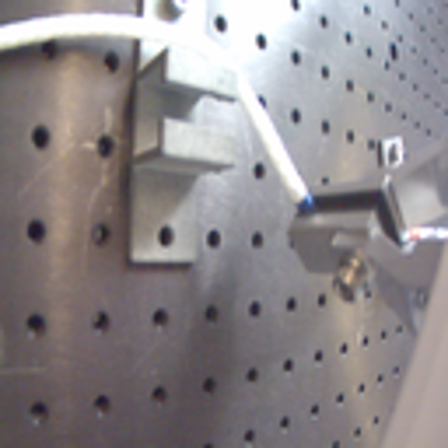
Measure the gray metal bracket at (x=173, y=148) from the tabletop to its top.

1.1 inches

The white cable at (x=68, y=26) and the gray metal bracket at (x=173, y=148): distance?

2.0 inches

